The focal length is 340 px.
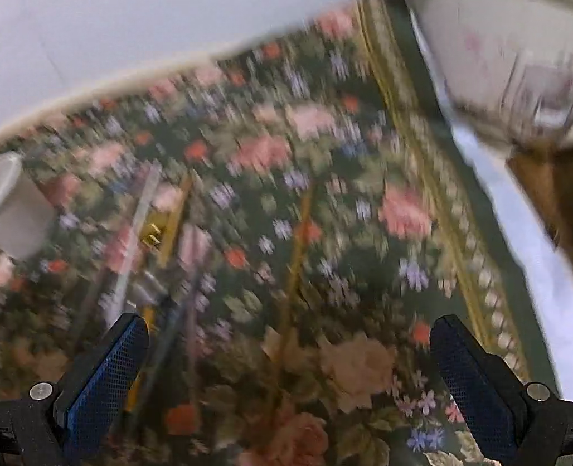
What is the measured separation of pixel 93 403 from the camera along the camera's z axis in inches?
2.74

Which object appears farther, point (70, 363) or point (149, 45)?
point (149, 45)

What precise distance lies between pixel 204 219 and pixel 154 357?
0.13 meters

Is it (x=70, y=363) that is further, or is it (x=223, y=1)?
(x=223, y=1)

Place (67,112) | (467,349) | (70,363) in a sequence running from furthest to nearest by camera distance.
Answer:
(67,112), (70,363), (467,349)

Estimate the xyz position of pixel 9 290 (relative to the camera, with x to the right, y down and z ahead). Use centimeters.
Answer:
(-32.0, 6.9, 29.7)

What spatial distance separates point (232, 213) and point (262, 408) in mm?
172

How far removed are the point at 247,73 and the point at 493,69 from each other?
305 millimetres

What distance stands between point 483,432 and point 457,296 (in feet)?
0.67

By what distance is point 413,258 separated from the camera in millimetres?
273

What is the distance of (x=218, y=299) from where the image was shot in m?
0.27

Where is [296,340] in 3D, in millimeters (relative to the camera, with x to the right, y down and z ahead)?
(8, 79, 244)

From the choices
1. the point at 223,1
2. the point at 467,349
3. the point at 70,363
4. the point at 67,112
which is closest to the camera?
the point at 467,349

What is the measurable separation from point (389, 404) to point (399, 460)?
4.3 cm

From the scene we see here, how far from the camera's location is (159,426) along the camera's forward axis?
0.715ft

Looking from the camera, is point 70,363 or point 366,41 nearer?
point 70,363

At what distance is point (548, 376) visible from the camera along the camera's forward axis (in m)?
0.20

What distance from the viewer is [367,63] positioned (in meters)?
0.34

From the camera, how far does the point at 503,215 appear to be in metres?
0.28

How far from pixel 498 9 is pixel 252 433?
0.39 meters

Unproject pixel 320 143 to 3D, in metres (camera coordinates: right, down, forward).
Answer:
(0.037, -0.096, 0.358)

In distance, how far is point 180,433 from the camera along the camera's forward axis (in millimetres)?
214

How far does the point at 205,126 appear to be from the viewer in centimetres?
39.7
